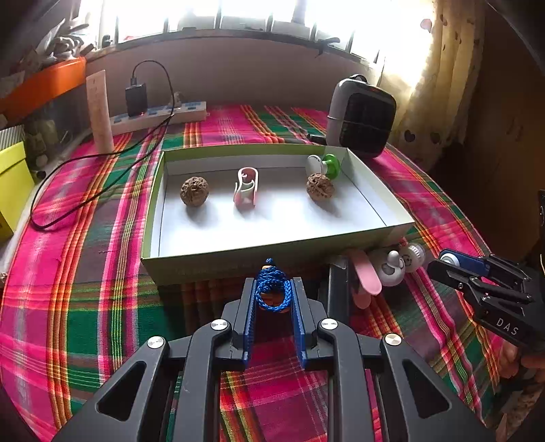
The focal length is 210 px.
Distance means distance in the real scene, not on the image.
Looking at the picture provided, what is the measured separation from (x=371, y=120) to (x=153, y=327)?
0.378 m

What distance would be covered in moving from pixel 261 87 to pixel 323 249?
0.523 metres

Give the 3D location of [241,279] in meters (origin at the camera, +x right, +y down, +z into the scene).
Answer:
(-0.023, 0.037, 0.153)

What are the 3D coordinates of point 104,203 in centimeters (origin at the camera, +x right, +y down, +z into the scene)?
(-19.2, -3.1, 18.2)

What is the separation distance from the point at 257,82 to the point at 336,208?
0.460 meters

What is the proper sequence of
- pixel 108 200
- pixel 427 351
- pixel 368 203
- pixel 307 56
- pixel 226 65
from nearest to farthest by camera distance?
1. pixel 427 351
2. pixel 108 200
3. pixel 368 203
4. pixel 226 65
5. pixel 307 56

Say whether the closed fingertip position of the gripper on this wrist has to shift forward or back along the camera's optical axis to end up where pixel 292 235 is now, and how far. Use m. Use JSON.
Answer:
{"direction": "forward", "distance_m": 0.059}

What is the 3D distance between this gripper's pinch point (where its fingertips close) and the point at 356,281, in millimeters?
68

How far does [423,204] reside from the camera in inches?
10.72

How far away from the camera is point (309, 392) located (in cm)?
10.3

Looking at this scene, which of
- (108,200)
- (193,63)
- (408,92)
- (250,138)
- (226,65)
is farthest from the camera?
(408,92)

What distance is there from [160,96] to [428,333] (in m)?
0.672

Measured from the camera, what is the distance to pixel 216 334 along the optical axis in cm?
7.1

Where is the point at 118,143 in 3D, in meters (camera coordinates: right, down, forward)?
(-0.281, -0.159, 0.282)

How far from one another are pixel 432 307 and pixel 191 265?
219 millimetres

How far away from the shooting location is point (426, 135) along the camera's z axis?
1.978 ft

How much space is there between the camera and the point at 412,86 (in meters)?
0.492

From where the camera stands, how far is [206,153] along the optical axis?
218mm

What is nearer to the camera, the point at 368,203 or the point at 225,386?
the point at 225,386

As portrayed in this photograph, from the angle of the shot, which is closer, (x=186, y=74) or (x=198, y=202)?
(x=198, y=202)

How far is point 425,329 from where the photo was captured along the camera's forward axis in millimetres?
137

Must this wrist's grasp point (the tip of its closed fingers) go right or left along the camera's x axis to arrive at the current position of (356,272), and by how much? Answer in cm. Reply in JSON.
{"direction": "right", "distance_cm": 6.3}

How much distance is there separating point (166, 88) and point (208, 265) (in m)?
0.520

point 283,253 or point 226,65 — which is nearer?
point 283,253

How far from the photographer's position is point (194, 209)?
193mm

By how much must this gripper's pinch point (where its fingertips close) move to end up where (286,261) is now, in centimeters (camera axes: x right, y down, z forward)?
(1.1, -1.2, 2.2)

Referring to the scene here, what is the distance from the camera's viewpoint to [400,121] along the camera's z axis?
2.005ft
